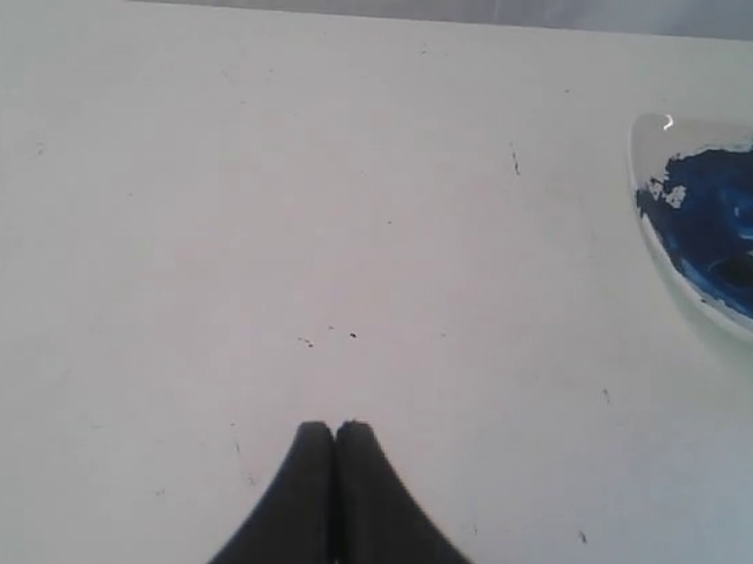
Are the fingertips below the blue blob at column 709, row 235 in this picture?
yes
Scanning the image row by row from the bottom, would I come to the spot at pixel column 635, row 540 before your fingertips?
yes
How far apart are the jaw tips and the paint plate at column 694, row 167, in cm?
40.7 cm
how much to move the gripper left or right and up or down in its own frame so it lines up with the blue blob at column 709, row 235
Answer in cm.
right: 21.6 cm, down: 3.1 cm
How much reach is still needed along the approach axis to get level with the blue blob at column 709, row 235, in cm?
26.7 cm
